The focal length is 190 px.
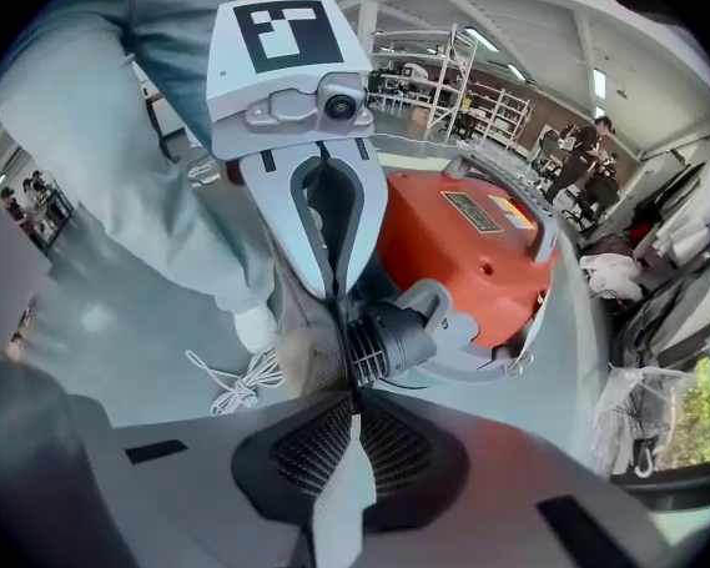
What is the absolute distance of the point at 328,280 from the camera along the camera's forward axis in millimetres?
132

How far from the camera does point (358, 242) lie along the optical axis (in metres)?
0.138

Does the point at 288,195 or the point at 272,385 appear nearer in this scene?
the point at 288,195

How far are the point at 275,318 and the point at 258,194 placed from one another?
0.478 m

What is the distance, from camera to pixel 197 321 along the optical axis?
0.473 metres

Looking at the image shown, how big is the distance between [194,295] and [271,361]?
357mm

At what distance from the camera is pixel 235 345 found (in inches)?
17.86

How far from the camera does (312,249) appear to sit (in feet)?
0.420

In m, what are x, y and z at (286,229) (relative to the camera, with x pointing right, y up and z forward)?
(-0.046, 0.037, 0.121)

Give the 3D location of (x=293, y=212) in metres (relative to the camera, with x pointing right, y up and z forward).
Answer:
(-0.042, 0.049, 0.122)

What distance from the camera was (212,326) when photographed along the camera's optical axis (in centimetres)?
47.1

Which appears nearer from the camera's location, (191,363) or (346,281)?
(346,281)

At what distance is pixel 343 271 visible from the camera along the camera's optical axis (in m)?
0.136

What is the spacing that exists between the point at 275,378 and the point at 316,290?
0.419m

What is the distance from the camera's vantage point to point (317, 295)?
132 millimetres

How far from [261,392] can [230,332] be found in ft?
0.627

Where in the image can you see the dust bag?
(307, 351)
